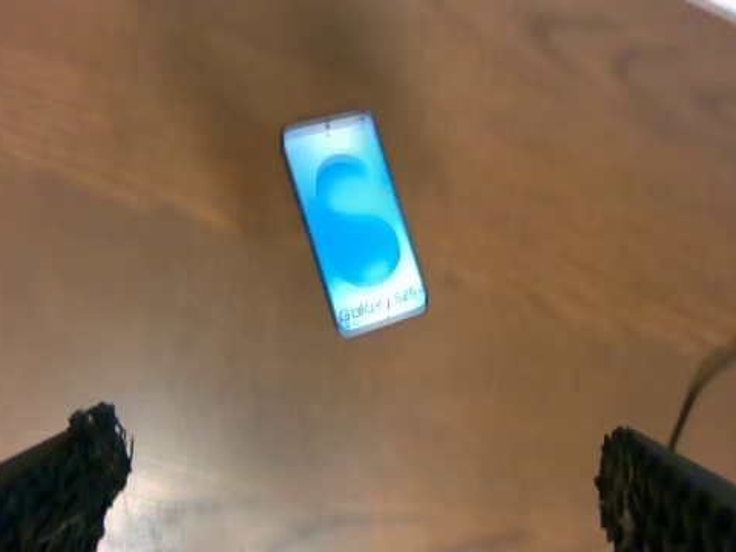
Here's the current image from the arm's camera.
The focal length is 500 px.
As for the point at (13, 115) and the point at (514, 416), the farther away is the point at (514, 416).
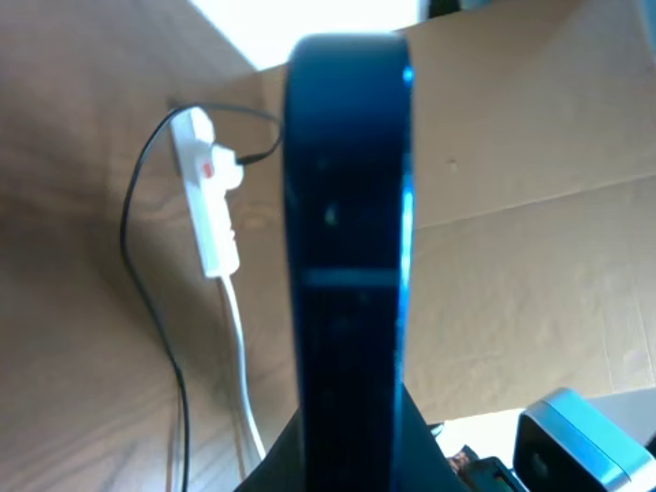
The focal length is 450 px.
As for the point at (144, 116) and the point at (491, 463), the farther away is the point at (144, 116).
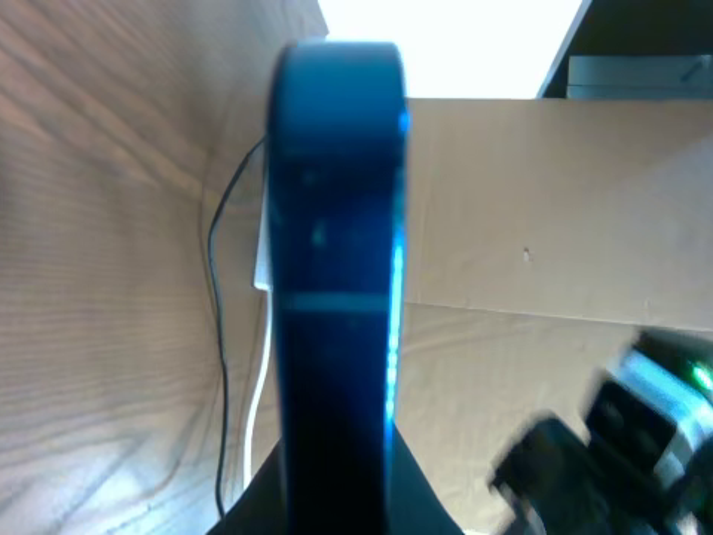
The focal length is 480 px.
As for the point at (507, 73) and the point at (57, 388), the farther away is the point at (507, 73).
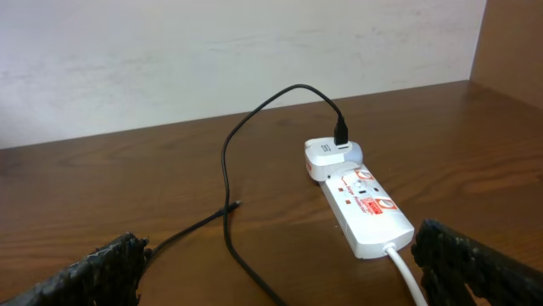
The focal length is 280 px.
As for the point at (230, 23) and the point at (525, 150), the farther away is the point at (230, 23).
